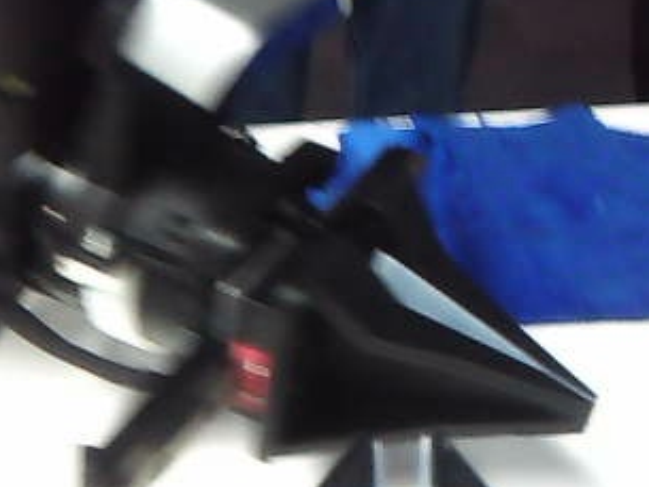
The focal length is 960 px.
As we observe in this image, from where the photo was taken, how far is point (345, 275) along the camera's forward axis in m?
0.233

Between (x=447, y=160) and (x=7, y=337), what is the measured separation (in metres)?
0.228

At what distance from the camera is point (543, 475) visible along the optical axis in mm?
312

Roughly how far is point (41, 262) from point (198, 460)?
0.330ft

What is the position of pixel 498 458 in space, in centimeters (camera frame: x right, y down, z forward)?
(5.8, 7.1, 32.1)

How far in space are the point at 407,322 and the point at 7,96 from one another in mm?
112

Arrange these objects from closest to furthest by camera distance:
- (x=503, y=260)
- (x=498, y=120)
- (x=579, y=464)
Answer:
(x=579, y=464)
(x=503, y=260)
(x=498, y=120)

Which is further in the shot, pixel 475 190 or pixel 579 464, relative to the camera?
pixel 475 190

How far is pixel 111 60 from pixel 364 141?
0.312m

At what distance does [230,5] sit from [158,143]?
4.0 centimetres

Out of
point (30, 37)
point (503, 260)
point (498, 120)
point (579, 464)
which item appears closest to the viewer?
point (30, 37)

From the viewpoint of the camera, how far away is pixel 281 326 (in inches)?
8.75

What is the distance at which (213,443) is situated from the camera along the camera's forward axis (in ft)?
1.119

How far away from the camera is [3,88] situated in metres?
0.240

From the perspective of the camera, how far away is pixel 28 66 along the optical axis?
237 mm

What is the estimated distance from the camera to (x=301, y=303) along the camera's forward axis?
0.224 m

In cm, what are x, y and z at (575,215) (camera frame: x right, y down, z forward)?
(11.3, -1.2, 42.9)

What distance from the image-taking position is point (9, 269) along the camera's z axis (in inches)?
10.83

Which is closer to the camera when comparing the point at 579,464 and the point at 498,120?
the point at 579,464

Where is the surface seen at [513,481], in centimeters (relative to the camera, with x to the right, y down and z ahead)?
(6.1, 7.7, 31.3)

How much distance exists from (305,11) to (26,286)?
11.4 cm

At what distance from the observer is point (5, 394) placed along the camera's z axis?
378 mm

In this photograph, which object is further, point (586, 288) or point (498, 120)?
point (498, 120)
